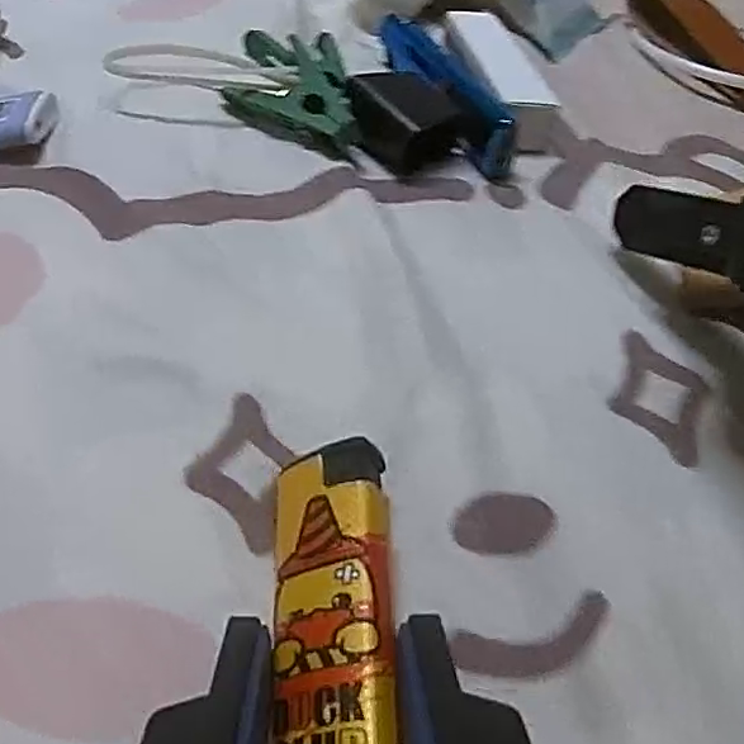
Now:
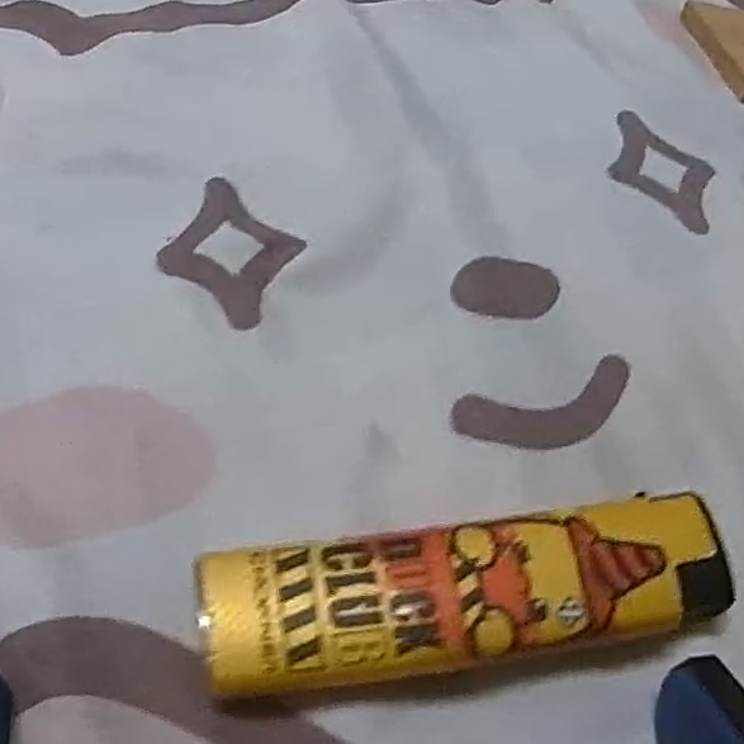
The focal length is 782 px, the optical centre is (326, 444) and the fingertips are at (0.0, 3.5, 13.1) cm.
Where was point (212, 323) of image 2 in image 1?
[231, 545]
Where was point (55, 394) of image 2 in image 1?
[79, 598]
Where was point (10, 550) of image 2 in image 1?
[28, 733]
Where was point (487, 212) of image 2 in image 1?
[493, 444]
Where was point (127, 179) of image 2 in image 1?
[158, 386]
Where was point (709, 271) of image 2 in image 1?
[692, 506]
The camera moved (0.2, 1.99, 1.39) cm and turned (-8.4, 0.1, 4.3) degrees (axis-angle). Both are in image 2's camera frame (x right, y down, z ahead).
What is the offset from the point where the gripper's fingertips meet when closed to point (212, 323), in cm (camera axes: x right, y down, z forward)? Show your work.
Match in image 1: (231, 545)
Lens distortion: small
Corrected for the turn = (231, 545) rotated by (8.4, -0.1, -4.3) degrees = (234, 437)
Disparity in y = 437 - 323 = 114 px
Pixels from centre = 437 - 444 = -7 px
Depth = (focal length × move down - pixels from centre × move ahead) / disparity = (782 × 1.99 - (-7) × 1.39) / 114 = (1556.18 - (-9.73)) / 114 = 1565.91 / 114 = 13.7 cm
Right of the camera = (x - centre x) × depth / focal length = (212 - 326) × 13.7 / 782 = -2.0 cm
Down from the camera = (y - centre y) × depth / focal length = (323 - 444) × 13.7 / 782 = -2.1 cm
From the fingertips = (right, down, depth) - fingertips = (-2.0, -2.1, 13.7) - (0.0, 3.5, 13.1) = (-2.0, -5.6, 0.6) cm
Would closing now pinch that exact spot? no
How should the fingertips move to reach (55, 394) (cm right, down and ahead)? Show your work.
Match in image 1: (79, 598)
Lens distortion: too large to triangulate
Depth ≈ 12.8 cm
Right of the camera ≈ -4.6 cm
Down from the camera ≈ -0.9 cm
From the fingertips = (right, down, depth) - fingertips = (-4.6, -0.9, 12.8) - (0.0, 3.5, 13.1) = (-4.6, -4.4, -0.3) cm
Would closing now pinch that exact spot? no
